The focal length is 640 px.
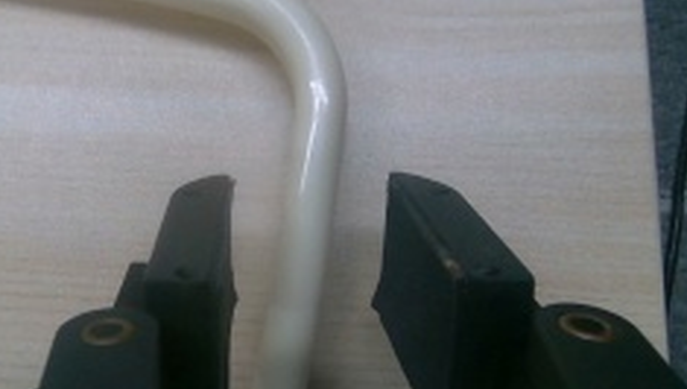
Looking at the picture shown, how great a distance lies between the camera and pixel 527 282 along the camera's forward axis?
0.244 ft

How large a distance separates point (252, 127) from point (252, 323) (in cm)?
3.9

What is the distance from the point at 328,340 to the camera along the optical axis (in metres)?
0.12

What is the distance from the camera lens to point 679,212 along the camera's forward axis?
79.5 cm

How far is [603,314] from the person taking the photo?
76 millimetres

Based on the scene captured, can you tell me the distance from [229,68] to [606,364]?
3.57 inches

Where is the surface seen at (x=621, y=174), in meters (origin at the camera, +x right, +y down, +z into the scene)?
(0.054, -0.004, 0.133)

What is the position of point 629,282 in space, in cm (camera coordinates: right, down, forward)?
(5.4, 1.7, 13.0)

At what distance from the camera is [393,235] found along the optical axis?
0.311 ft

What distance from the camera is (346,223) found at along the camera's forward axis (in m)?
0.13

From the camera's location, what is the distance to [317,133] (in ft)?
0.41

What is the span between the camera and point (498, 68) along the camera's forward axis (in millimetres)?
134

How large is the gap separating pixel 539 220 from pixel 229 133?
6.3 cm

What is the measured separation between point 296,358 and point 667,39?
83.4cm

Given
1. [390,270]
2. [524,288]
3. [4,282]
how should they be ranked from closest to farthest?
[524,288], [390,270], [4,282]

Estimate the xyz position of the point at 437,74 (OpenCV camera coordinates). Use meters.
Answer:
(0.019, -0.024, 0.133)

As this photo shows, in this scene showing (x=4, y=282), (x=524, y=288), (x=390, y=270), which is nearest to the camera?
(x=524, y=288)

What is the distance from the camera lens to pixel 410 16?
134 mm

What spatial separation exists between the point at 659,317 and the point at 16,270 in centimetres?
12.5

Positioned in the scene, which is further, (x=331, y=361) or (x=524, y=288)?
(x=331, y=361)

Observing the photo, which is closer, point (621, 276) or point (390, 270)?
point (390, 270)

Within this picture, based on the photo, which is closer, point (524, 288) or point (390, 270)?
point (524, 288)
